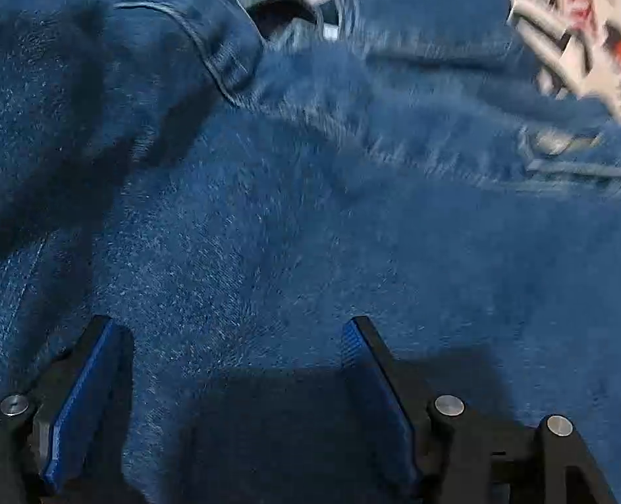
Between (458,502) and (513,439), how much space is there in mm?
27

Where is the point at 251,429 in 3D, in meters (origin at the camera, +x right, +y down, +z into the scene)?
(-0.015, 0.050, 0.105)

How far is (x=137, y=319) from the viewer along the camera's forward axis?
0.11m

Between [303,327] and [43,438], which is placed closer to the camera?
[43,438]

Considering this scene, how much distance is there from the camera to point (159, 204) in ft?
0.39

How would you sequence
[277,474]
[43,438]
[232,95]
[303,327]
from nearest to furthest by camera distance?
1. [43,438]
2. [277,474]
3. [303,327]
4. [232,95]

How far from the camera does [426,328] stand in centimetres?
12.2

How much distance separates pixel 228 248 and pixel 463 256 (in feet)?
0.26

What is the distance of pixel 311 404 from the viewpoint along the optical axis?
0.11 m

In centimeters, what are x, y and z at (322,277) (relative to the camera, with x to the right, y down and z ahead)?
(0.4, 0.8, 12.9)

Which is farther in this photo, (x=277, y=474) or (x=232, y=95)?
(x=232, y=95)

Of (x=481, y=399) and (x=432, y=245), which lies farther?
(x=432, y=245)

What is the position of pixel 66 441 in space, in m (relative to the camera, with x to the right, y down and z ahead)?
(-0.045, 0.038, 0.062)

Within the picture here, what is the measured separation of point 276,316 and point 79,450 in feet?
0.23

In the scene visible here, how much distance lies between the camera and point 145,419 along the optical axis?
0.10m

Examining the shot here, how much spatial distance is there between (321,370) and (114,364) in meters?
0.06

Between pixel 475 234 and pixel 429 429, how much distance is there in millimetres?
82

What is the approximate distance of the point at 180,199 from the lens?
12.3 cm

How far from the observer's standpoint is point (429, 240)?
0.448 ft

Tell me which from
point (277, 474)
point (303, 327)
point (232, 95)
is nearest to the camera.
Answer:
point (277, 474)

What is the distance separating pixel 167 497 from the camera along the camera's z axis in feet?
0.30

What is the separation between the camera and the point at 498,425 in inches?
3.05
